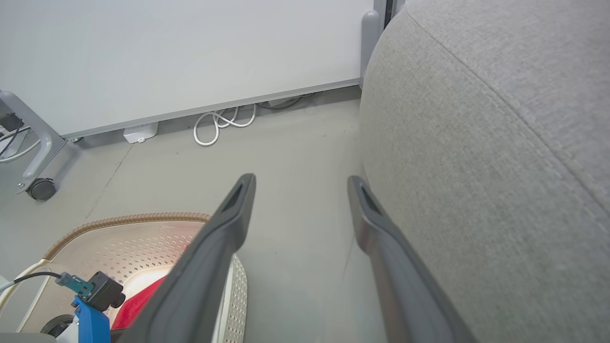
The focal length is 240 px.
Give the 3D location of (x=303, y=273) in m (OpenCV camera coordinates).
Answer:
(0.001, 0.182, 0.410)

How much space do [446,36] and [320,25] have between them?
0.416 metres

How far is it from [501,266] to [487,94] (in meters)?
0.101

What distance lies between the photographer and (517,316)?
0.102 m

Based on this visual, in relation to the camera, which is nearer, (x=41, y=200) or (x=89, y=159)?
(x=41, y=200)

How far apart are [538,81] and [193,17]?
59.1 centimetres

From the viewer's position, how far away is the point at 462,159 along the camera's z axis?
14.5cm

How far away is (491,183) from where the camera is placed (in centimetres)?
12.4

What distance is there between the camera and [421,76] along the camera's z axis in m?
0.196

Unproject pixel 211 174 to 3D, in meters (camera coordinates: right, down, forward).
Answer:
(-0.232, 0.009, 0.594)

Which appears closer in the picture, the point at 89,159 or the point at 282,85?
the point at 282,85

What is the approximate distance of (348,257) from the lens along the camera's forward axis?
417 millimetres

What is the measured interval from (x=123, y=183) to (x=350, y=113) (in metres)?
0.654

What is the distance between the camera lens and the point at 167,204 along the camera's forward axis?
0.551 m

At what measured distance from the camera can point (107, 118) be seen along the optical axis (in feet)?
2.154

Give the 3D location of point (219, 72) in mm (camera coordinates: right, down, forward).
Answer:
(-211, -251, 588)

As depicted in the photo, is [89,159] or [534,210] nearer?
[534,210]

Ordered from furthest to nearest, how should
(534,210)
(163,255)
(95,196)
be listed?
(95,196)
(163,255)
(534,210)

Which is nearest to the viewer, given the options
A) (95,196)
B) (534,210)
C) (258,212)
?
(534,210)

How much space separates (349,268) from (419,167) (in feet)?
0.913

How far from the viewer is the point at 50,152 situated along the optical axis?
2.131 feet

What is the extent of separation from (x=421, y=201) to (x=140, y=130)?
0.814 m

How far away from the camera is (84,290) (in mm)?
246
